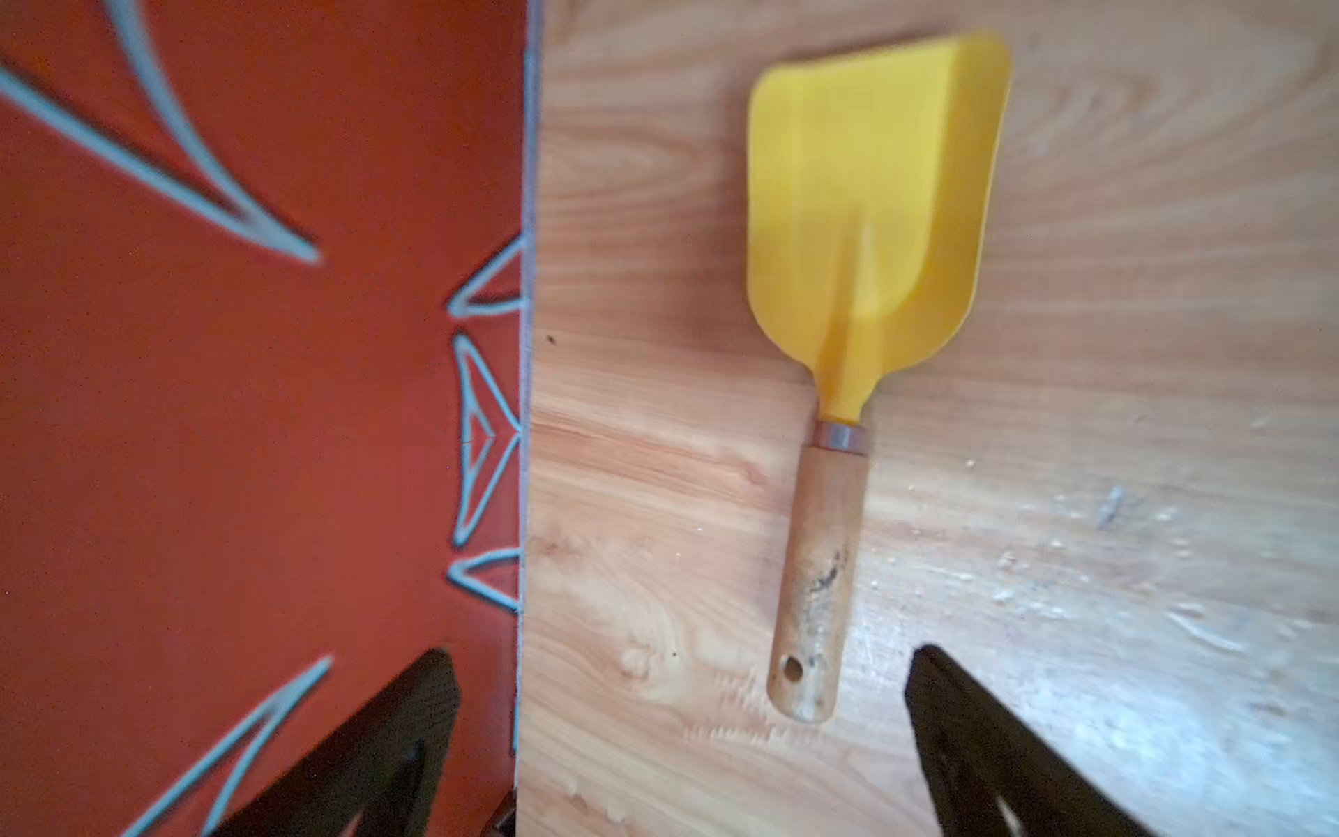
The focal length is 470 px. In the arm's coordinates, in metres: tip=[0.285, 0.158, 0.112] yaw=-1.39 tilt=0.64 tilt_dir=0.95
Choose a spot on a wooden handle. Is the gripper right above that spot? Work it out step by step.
Wooden handle: at (825, 515)
Where the gripper would land: (787, 542)
Offset right in the image ≈ 0.017 m
Offset up in the image ≈ 0.016 m
Image right, in the arm's axes = (cos(yaw), sin(yaw)) = (cos(-1.39), sin(-1.39)) = (0.180, -0.984)
Image up, in the arm's axes = (-sin(yaw), cos(yaw)) = (0.984, 0.180)
Move = offset right · image right + offset up · image up = 0.017 · (0.180, -0.984) + 0.016 · (0.984, 0.180) = (0.019, -0.014) m
Target = tip + move = (0.285, 0.158) + (0.019, -0.014) = (0.304, 0.144) m
Length of the move = √(0.019² + (-0.014)²) = 0.024 m
Lined up (within 0.02 m)? 0.024 ≥ 0.02, so no
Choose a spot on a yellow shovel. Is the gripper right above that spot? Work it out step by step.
Yellow shovel: at (872, 129)
Where the gripper would land: (787, 542)
Offset right in the image ≈ 0.029 m
Offset up in the image ≈ 0.128 m
Image right, in the arm's axes = (cos(yaw), sin(yaw)) = (cos(-1.39), sin(-1.39)) = (0.180, -0.984)
Image up, in the arm's axes = (-sin(yaw), cos(yaw)) = (0.984, 0.180)
Move = offset right · image right + offset up · image up = 0.029 · (0.180, -0.984) + 0.128 · (0.984, 0.180) = (0.131, -0.005) m
Target = tip + move = (0.285, 0.158) + (0.131, -0.005) = (0.416, 0.153) m
Length of the move = √(0.131² + (-0.005)²) = 0.131 m
Lined up (within 0.02 m)? 0.131 ≥ 0.02, so no
